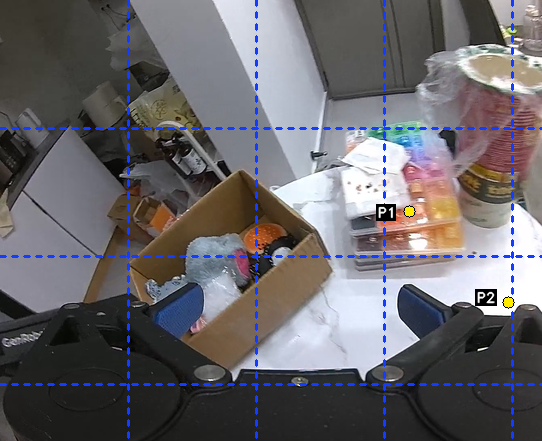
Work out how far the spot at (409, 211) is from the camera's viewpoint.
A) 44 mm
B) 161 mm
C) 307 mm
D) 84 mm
C
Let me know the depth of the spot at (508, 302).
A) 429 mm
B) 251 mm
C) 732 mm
B
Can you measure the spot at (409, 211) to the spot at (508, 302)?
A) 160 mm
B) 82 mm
A
